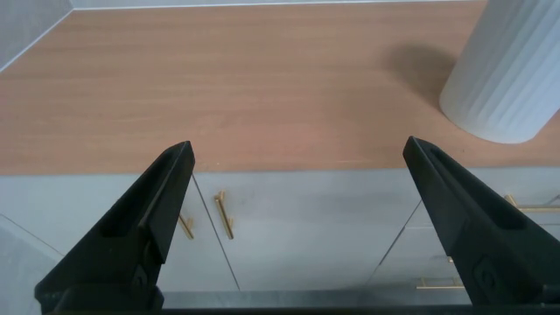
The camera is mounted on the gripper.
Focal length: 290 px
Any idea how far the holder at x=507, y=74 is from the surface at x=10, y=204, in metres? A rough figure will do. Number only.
0.78
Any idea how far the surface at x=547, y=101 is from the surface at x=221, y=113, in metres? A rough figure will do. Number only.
0.47
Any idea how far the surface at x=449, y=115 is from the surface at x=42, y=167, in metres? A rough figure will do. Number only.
0.64
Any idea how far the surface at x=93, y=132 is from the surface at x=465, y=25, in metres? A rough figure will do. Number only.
0.88
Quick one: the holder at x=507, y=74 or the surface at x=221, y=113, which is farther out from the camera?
surface at x=221, y=113
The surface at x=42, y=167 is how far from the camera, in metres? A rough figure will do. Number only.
0.41
